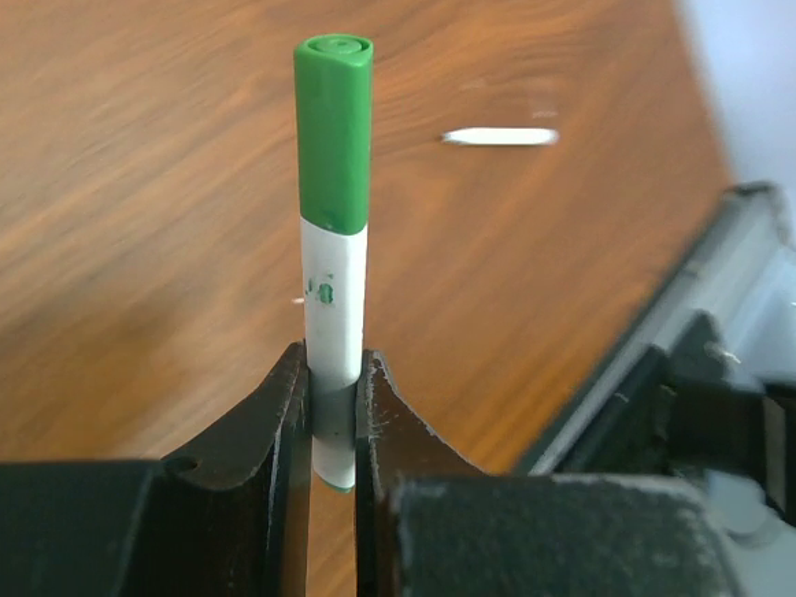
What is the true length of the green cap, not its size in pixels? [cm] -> 3.2 centimeters.
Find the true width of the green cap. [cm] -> 1.2 centimeters.
